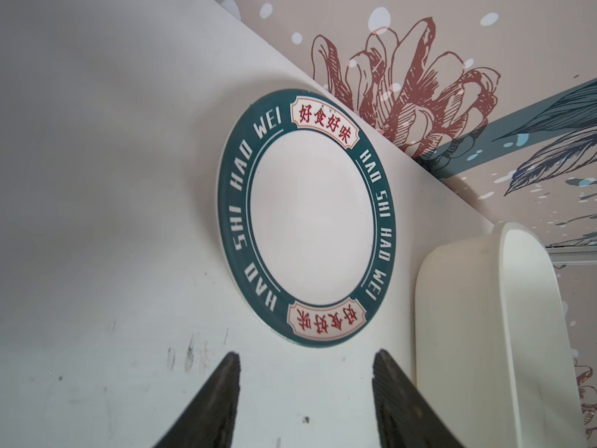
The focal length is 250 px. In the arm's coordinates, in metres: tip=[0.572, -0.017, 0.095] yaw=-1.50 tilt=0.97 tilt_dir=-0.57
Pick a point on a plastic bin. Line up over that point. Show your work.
Plastic bin: pixel (491, 330)
Spot straight below the gripper: (224, 336)
Gap right in the image: about 0.187 m
Gap up in the image: about -0.006 m (as if seen from straight overhead; perspective puts the point's pixel above the landing spot)
Image right, in the arm's axes = (cos(yaw), sin(yaw)) = (cos(-1.50), sin(-1.50)) = (0.071, -0.997)
Image up, in the arm's axes = (-sin(yaw), cos(yaw)) = (0.997, 0.071)
Move = gap right * image right + gap up * image up = 0.187 * (0.071, -0.997) + (-0.006) * (0.997, 0.071) = (0.007, -0.187) m
Goal = tip + move = (0.572, -0.017) + (0.007, -0.187) = (0.579, -0.204) m
Distance to move = sqrt(0.007^2 + (-0.187)^2) = 0.187 m
Lined up already (within 0.02 m)? 0.187 >= 0.02, so no
